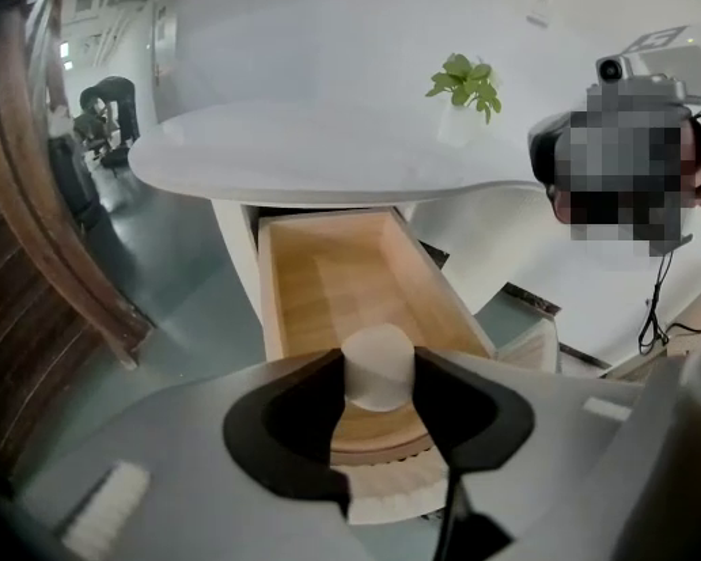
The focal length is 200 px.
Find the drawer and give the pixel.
(330, 287)
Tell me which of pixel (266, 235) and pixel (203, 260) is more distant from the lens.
pixel (203, 260)
